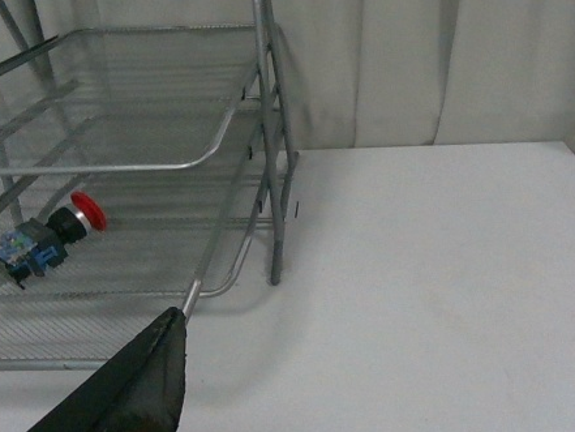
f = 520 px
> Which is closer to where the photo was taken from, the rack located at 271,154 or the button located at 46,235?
button
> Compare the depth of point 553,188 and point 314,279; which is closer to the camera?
point 314,279
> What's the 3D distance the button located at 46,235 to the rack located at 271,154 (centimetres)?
21
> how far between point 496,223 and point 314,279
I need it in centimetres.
22
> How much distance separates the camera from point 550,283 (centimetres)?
48
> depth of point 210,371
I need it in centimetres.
43
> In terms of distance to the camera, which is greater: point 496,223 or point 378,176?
point 378,176
